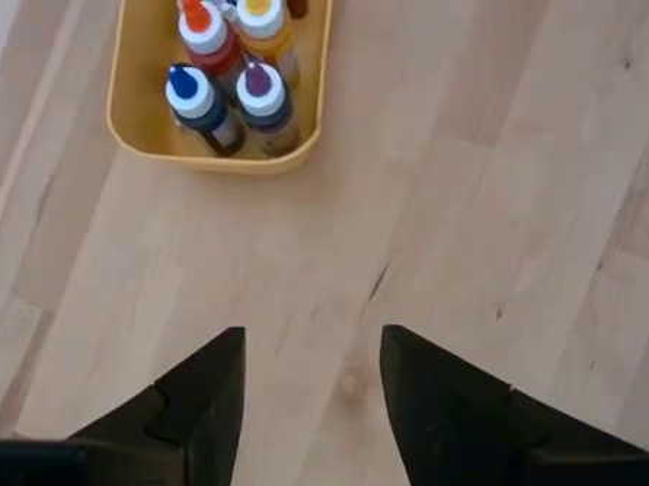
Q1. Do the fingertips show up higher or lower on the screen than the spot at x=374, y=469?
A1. higher

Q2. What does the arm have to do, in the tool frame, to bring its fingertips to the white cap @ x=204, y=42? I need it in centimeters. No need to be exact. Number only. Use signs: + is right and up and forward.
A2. (-4, 9, 23)

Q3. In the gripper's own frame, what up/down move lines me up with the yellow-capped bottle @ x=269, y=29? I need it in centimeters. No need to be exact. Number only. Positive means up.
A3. 9

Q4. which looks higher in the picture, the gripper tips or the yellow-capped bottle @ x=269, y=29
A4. the yellow-capped bottle @ x=269, y=29

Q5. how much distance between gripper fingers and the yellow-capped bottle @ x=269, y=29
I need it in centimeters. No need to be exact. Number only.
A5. 25

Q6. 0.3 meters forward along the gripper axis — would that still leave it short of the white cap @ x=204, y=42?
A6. nope

